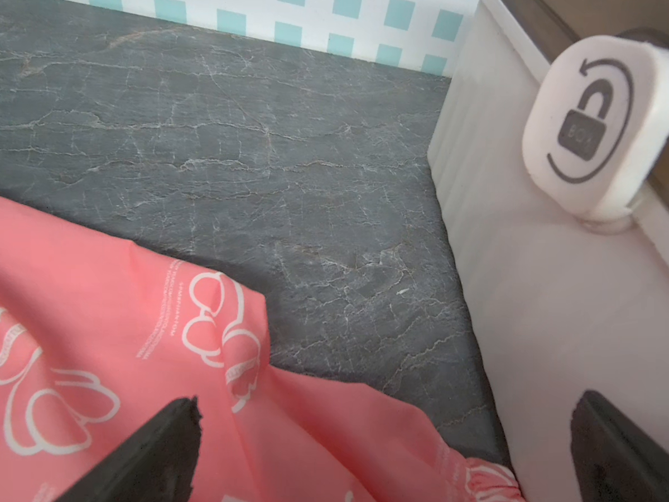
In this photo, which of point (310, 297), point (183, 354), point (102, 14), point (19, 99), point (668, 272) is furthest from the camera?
point (102, 14)

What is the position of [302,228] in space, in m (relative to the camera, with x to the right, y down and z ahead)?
(-0.019, -0.015, 0.245)

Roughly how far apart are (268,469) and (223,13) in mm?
426

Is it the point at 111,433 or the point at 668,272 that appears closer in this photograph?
the point at 668,272

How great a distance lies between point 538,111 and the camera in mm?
127

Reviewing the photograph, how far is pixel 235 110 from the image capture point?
1.017 ft

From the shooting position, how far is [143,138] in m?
0.270

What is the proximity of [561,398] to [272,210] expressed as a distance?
18.5 centimetres

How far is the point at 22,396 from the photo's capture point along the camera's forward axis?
16.2 centimetres

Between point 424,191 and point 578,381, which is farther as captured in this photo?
point 424,191

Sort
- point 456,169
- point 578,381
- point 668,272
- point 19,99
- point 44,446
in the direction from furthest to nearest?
point 19,99 → point 456,169 → point 44,446 → point 578,381 → point 668,272

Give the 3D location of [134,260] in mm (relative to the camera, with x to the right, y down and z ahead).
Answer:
(-101, 3, 208)

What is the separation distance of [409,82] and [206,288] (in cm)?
32.1

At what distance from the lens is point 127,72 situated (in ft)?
1.030

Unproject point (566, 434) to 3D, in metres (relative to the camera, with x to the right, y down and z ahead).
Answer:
(0.088, 0.064, 0.137)

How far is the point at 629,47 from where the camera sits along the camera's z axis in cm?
9.3

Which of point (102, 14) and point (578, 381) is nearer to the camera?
point (578, 381)

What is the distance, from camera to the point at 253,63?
36.1 cm

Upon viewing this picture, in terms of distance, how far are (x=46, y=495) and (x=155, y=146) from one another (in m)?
0.190

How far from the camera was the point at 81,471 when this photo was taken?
148mm

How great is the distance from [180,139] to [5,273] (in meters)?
0.123

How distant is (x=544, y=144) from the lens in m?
0.123

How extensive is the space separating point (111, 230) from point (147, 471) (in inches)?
6.60
